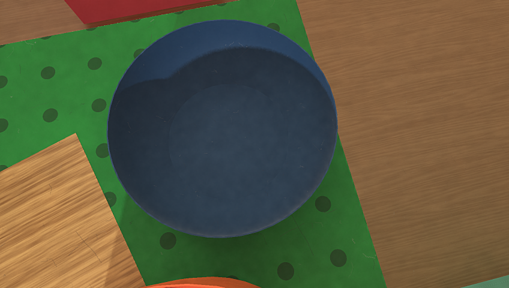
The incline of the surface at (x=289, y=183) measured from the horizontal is 46 degrees.
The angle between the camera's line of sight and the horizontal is 75 degrees.
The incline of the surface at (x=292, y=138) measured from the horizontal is 37 degrees.
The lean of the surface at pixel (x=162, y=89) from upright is 40 degrees.
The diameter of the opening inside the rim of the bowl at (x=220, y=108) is 19.0 cm.
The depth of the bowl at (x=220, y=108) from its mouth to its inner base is 6.3 cm.
